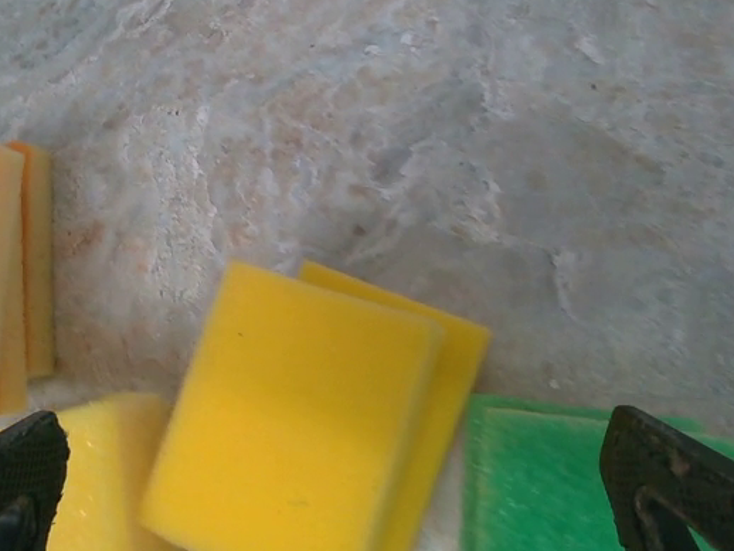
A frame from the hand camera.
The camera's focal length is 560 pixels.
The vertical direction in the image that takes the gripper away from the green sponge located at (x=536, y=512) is up.
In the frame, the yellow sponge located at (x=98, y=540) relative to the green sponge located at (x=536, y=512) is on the left.
